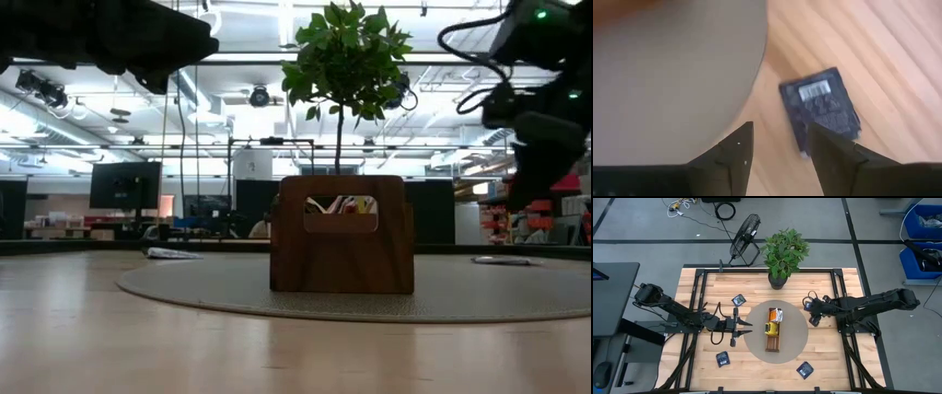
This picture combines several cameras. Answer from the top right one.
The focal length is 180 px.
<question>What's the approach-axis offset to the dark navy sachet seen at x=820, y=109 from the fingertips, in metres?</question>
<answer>0.065 m</answer>
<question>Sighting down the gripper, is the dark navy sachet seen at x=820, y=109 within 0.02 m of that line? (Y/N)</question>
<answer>N</answer>
